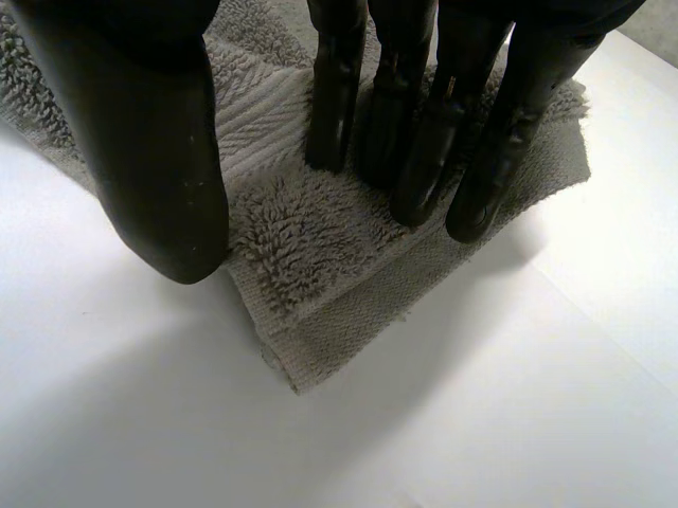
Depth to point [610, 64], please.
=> Estimated at 0.436 m.
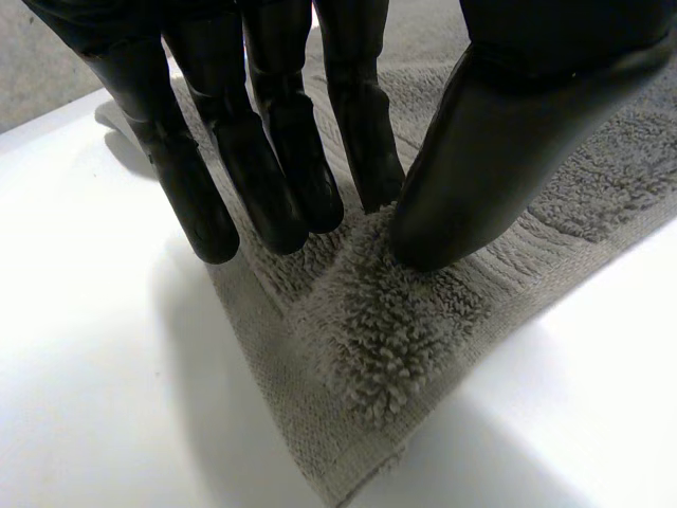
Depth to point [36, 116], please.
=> Estimated at 0.562 m.
